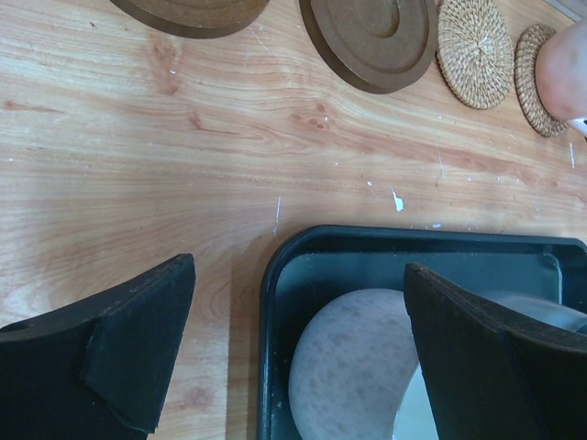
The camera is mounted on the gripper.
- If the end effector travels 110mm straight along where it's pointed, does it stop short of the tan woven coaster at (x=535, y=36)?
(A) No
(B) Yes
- (B)
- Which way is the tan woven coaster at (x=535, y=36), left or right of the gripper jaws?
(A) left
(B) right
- (B)
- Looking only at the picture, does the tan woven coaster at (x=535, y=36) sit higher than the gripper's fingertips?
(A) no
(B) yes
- (B)
